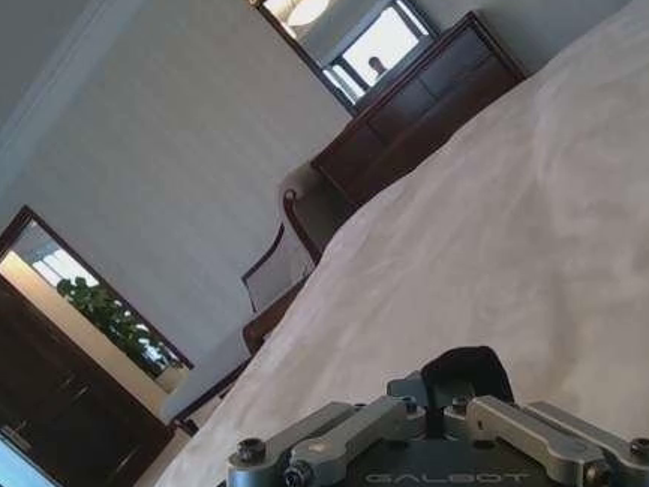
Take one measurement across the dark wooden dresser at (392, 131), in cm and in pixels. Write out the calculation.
True size ≈ 112.9 cm
Edge pixels: (332, 182), (498, 44)
Size in the image = √((498 - 332)² + (182 - 44)²) = 216 px
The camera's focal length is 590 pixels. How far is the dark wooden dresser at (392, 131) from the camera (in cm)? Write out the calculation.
Depth = focal length × true size / size in the image = 590 × 112.9 / 216 = 308.4 cm
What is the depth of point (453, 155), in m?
1.169
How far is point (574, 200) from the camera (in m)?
0.498
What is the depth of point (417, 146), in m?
3.097
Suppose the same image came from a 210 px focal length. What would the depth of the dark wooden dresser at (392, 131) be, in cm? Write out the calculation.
Depth = focal length × true size / size in the image = 210 × 112.9 / 216 = 109.8 cm
